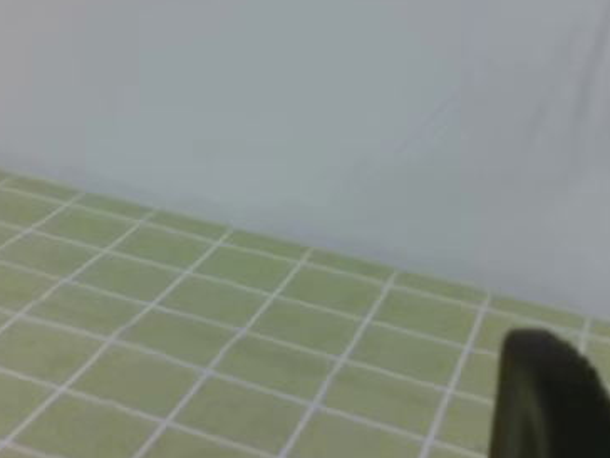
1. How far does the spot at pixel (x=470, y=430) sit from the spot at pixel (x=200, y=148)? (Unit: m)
approximately 0.230 m
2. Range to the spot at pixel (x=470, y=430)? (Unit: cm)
approximately 42.6 cm
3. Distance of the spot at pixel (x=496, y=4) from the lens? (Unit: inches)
approximately 19.2 in
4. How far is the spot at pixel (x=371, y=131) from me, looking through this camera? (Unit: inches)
approximately 21.0 in
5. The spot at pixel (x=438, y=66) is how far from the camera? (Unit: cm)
approximately 50.8 cm
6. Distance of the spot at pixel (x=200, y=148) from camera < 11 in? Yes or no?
no
